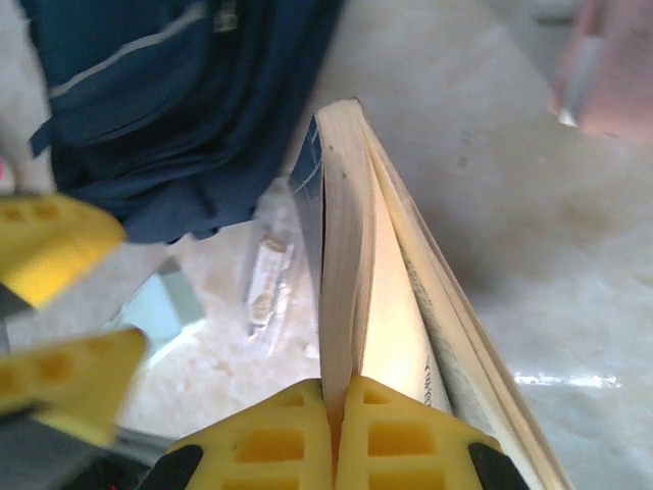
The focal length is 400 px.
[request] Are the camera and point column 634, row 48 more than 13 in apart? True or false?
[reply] false
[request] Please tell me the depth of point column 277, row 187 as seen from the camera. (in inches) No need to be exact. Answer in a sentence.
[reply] The range from the camera to point column 277, row 187 is 12 in.
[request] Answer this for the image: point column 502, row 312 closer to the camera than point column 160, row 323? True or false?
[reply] true
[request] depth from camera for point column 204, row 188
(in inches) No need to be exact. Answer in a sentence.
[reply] Relative to the camera, point column 204, row 188 sits at a depth of 11 in.
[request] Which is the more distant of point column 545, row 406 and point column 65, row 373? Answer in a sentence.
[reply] Of point column 545, row 406 and point column 65, row 373, the more remote from the camera is point column 545, row 406.
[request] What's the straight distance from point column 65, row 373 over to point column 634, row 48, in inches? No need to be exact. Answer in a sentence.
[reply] distance from point column 65, row 373 to point column 634, row 48 is roughly 9 in
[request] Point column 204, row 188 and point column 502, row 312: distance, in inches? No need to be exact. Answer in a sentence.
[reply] The direct distance between point column 204, row 188 and point column 502, row 312 works out to 8 in.
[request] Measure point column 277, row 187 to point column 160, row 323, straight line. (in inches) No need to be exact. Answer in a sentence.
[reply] As the crow flies, point column 277, row 187 to point column 160, row 323 is 7 in.
